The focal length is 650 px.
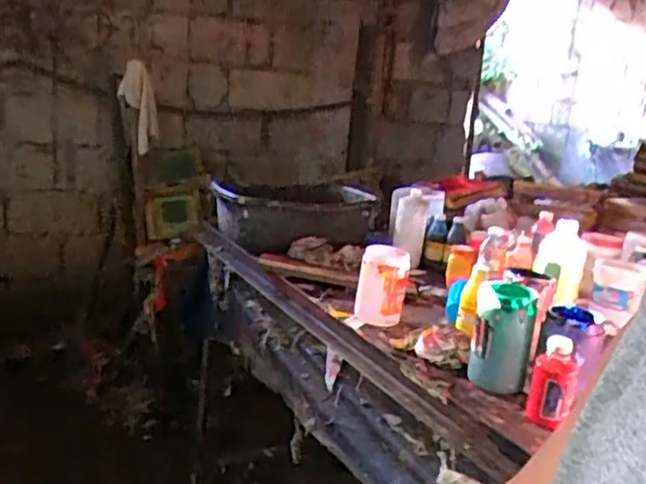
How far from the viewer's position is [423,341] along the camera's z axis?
1140mm

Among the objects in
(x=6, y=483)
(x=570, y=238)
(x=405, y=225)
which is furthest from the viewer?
(x=6, y=483)

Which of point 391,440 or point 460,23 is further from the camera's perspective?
point 460,23

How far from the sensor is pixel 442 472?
981 mm

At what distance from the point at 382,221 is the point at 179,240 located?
1046mm

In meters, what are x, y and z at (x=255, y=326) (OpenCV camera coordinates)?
(-0.164, 0.207, 1.577)

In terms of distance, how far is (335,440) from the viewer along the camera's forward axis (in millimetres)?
1185

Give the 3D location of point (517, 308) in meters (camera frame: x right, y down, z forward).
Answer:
(0.302, 0.104, 1.009)

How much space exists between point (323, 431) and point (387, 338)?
218mm

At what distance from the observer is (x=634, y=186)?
7.074ft

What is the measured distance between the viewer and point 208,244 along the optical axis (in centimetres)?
176.3

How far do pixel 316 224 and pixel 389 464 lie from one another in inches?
29.60

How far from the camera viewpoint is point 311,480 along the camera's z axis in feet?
6.80

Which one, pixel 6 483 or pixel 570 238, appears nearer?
pixel 570 238

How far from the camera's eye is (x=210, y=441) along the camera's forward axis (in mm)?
2074

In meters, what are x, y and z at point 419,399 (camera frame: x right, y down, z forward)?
(0.144, 0.234, 0.964)

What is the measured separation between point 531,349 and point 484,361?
7.6 cm

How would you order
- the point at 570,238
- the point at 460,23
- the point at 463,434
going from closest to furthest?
the point at 463,434 < the point at 570,238 < the point at 460,23

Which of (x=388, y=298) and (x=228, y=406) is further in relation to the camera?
(x=228, y=406)

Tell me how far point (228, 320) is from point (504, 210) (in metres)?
0.82

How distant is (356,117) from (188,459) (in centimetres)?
162.8

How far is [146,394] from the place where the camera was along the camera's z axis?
8.193 feet

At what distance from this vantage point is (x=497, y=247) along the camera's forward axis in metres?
1.46
